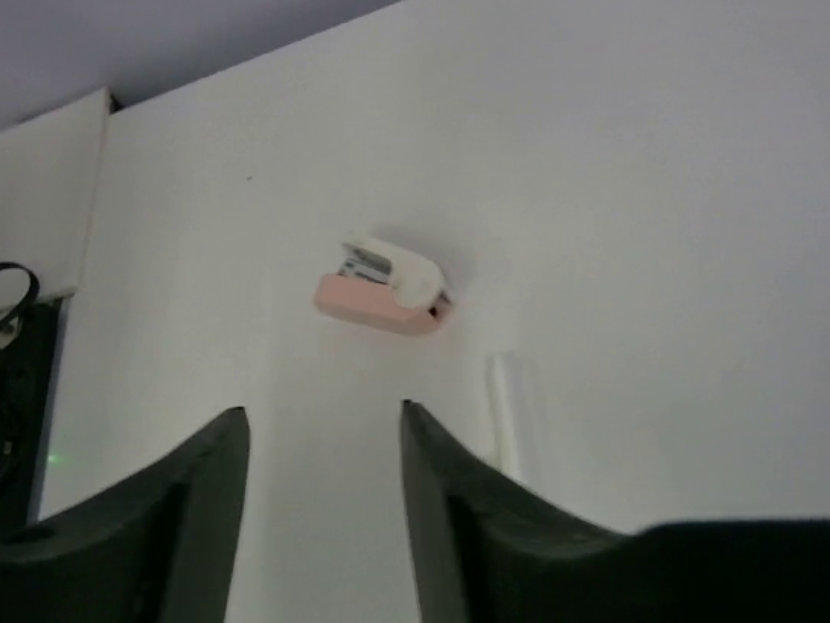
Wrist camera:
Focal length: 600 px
Question: How broad is the small pink-and-white stapler?
a: 0.039m
b: 0.062m
Answer: a

Question: Figure out the length of the small pink-and-white stapler.
a: 0.032m
b: 0.057m
Answer: b

Question: what is distance of the small pink-and-white stapler to the camera
a: 0.278m
b: 0.483m
Answer: a

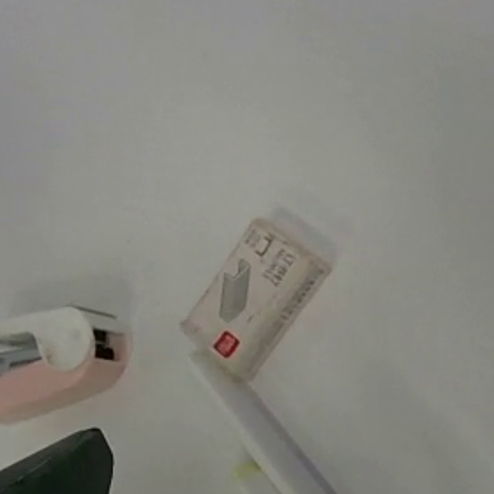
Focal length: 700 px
Question: How broad is the small white box?
a: 0.032m
b: 0.052m
Answer: a

Question: Figure out the length of the small white box.
a: 0.051m
b: 0.025m
Answer: a

Question: what is distance of the small pink-and-white stapler to the camera
a: 0.275m
b: 0.468m
Answer: a

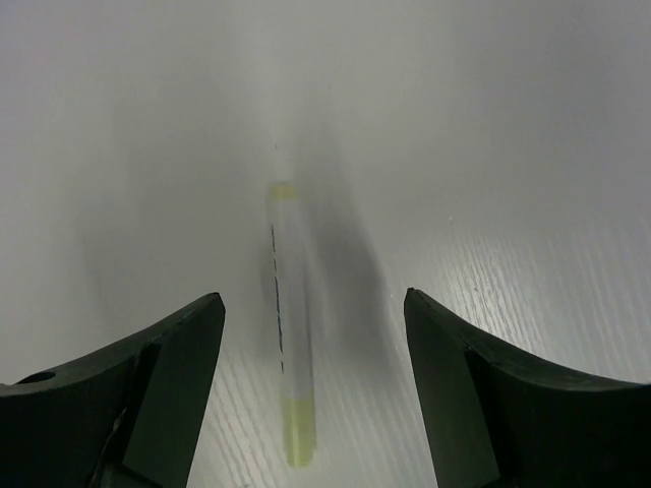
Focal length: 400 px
Question: How broad is the white pen?
Answer: 0.014m

Question: Figure out the length of the white pen.
a: 0.069m
b: 0.129m
Answer: b

Question: what is distance of the white pen to the camera
a: 0.593m
b: 0.181m
c: 1.074m
d: 0.328m
Answer: b

